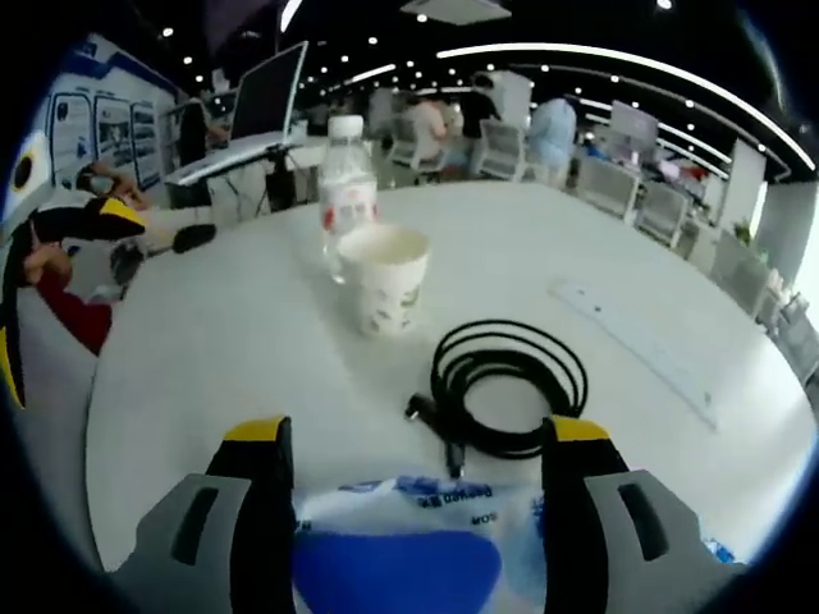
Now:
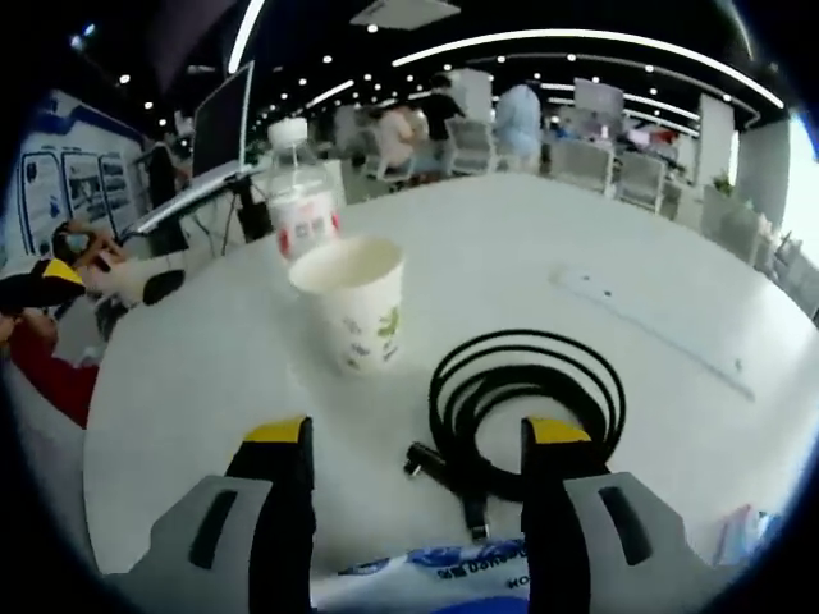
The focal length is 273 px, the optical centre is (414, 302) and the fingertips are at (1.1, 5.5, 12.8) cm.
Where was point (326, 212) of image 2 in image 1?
[369, 200]
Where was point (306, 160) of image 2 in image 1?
[357, 152]
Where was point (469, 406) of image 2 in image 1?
[462, 373]
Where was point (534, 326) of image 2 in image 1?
[527, 322]
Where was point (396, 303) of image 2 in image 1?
[418, 283]
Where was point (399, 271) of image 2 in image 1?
[426, 258]
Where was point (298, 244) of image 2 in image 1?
[342, 223]
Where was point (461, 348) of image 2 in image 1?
[463, 327]
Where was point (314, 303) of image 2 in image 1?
[352, 272]
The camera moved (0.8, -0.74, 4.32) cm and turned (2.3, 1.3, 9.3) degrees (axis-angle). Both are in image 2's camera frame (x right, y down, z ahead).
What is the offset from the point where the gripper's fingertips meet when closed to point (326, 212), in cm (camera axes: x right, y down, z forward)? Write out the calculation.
Same point in image 1: (369, 200)
Lens distortion: too large to triangulate
Depth ≈ 20.4 cm
Right of the camera ≈ -7.1 cm
Down from the camera ≈ -7.2 cm
Offset = (right, down, depth) − fingertips = (-7.1, -7.2, 20.4) − (1.1, 5.5, 12.8) = (-8.2, -12.7, 7.6) cm
Between the fingers? no
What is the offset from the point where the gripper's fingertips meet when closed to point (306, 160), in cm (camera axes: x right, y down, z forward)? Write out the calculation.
Same point in image 1: (357, 152)
Lens distortion: too large to triangulate
Depth ≈ 18.2 cm
Right of the camera ≈ -8.6 cm
Down from the camera ≈ -11.2 cm
Offset = (right, down, depth) − fingertips = (-8.6, -11.2, 18.2) − (1.1, 5.5, 12.8) = (-9.7, -16.7, 5.4) cm
Between the fingers? no
